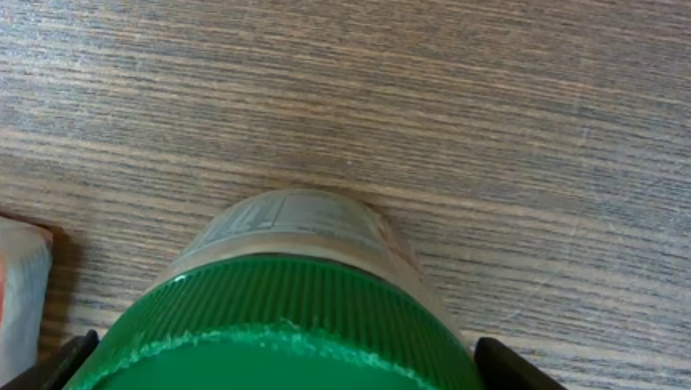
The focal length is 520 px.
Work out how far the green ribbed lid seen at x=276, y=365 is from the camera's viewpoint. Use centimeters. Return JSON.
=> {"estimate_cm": 5.6}
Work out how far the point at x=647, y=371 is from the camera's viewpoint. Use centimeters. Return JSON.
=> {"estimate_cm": 14.8}
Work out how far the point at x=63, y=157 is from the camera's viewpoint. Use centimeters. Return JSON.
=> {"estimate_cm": 13.2}
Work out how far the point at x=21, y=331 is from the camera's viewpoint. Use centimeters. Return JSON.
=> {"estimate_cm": 12.6}
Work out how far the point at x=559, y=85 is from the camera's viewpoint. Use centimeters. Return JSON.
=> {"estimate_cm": 13.3}
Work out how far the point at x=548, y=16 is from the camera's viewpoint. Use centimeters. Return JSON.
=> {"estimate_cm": 13.0}
